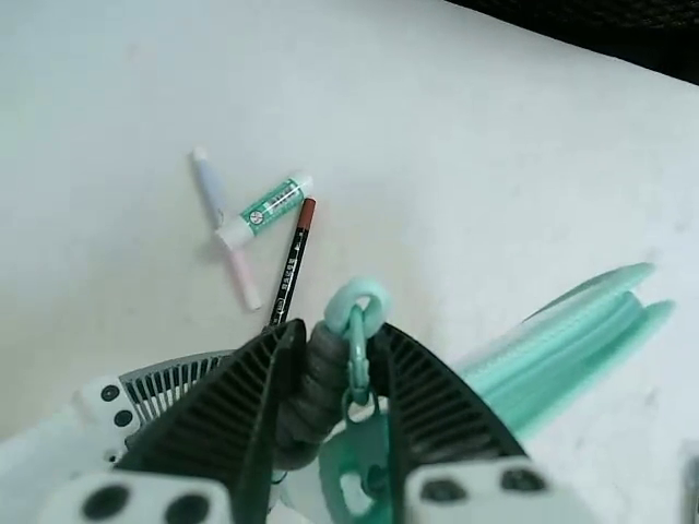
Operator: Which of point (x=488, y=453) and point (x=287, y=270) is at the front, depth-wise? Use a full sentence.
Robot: In the depth comparison of point (x=488, y=453) and point (x=287, y=270), the closer one is point (x=488, y=453).
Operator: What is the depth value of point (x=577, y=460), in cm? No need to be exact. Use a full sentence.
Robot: The scene depth at point (x=577, y=460) is 32 cm.
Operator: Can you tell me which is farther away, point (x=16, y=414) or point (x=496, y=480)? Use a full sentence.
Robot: Of the pair point (x=16, y=414) and point (x=496, y=480), the one farther out is point (x=16, y=414).
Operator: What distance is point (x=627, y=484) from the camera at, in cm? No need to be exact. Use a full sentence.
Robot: Measured from the camera, point (x=627, y=484) is 31 cm away.
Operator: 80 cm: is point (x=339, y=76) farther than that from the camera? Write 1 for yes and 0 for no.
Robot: 0
